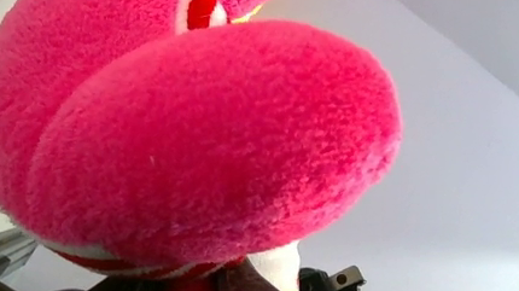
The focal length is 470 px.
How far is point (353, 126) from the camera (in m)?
0.074
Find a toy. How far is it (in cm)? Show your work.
Position in the image: (163, 141)
Endpoints: (19, 226), (395, 102)
Size in pixels = √((395 − 19)² + (226 − 102)²) = 396 px
Real size ≈ 7.0 cm
Distance from the camera = focal length × real size / size in pixels = 470 × 7.0 / 396 = 8.3 cm
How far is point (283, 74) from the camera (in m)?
0.075
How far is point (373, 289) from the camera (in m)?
0.806
